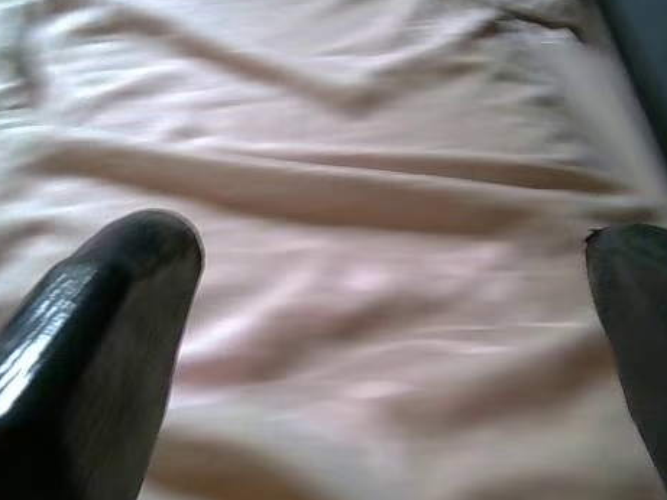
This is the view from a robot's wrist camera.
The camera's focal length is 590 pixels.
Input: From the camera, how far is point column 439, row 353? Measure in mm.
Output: Approximately 242 millimetres
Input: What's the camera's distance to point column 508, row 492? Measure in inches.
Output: Approximately 7.8 inches
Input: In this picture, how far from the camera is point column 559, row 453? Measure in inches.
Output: Approximately 8.1 inches
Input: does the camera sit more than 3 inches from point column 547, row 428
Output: Yes
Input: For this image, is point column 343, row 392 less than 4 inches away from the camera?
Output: No
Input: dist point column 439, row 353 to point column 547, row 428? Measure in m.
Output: Approximately 0.052 metres
